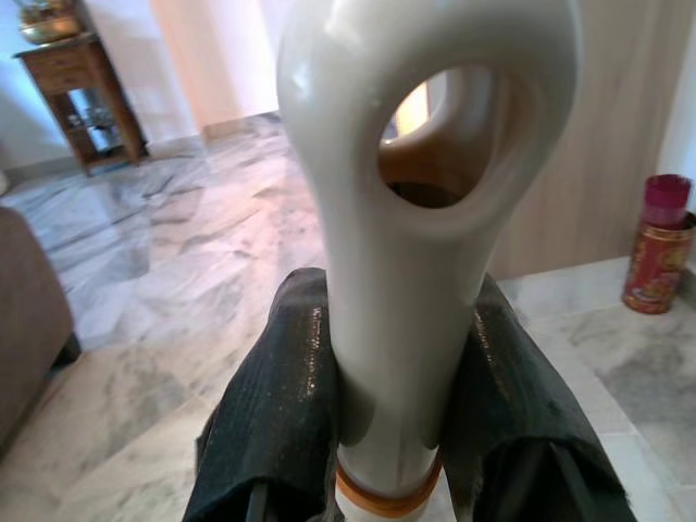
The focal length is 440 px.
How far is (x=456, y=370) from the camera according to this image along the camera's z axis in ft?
0.23

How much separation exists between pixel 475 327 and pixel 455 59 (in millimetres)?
41

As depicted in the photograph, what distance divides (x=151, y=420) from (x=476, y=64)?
1159mm

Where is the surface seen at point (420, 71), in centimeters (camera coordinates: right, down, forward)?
(0.9, -2.6, 6.2)

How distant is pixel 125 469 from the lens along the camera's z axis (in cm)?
93.6

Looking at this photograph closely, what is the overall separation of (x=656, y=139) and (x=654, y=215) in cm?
20.3

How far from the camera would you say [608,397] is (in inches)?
35.71

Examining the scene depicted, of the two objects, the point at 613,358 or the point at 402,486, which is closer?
the point at 402,486

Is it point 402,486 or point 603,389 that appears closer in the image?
point 402,486

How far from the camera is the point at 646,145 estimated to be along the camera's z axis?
1.01m

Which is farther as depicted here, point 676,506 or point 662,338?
point 662,338

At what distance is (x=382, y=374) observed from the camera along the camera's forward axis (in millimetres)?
63

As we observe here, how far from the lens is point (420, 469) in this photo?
8.3 centimetres

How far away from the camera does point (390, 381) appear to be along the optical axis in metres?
0.06

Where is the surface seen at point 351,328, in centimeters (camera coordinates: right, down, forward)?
(0.0, 1.0, 6.1)

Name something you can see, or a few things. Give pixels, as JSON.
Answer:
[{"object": "wooden side table", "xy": [82, 91]}, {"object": "broom handle", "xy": [419, 218]}]

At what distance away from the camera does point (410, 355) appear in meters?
0.06

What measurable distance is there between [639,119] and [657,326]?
0.47 metres
